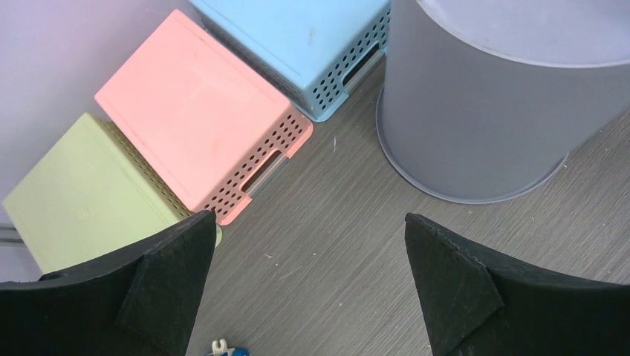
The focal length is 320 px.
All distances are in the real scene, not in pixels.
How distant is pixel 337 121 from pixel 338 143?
3.5 centimetres

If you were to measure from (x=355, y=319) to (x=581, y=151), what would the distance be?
13.80 inches

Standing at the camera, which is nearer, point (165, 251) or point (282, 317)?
point (165, 251)

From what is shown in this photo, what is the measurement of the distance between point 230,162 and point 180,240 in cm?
30.9

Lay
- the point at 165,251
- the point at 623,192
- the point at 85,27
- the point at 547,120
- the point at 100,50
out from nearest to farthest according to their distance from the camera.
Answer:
the point at 165,251
the point at 547,120
the point at 623,192
the point at 85,27
the point at 100,50

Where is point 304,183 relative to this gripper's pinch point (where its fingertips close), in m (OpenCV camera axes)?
(-0.012, -0.013, 0.317)

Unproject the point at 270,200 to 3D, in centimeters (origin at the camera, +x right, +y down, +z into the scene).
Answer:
(-6.4, 3.0, 47.2)

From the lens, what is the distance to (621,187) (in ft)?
1.23

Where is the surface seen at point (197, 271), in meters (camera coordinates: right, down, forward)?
(-0.046, 0.036, 0.125)

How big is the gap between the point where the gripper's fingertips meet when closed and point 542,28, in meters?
0.16

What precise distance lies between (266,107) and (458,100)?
0.25m

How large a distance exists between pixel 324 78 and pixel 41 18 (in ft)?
1.25

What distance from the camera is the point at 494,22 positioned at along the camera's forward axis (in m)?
0.18

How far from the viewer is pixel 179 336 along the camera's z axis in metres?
0.11

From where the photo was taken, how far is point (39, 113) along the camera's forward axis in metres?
0.49

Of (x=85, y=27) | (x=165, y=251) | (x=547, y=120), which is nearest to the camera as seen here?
(x=165, y=251)

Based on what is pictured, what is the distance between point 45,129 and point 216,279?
370mm

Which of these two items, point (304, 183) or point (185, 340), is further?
point (304, 183)

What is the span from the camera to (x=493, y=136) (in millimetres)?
245

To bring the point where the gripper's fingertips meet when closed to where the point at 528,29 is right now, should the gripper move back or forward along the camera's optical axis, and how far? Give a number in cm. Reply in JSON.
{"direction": "forward", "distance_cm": 2.2}

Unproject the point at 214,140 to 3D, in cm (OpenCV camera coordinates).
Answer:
(-13.2, -5.2, 42.1)

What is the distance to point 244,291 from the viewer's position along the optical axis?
450 millimetres

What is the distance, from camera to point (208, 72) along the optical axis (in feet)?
1.48

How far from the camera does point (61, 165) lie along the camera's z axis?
469 mm

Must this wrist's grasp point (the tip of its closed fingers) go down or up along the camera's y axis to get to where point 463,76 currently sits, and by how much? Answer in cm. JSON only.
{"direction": "up", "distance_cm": 8.4}

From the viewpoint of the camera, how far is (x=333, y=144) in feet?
1.54

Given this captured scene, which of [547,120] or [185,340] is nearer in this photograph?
[185,340]
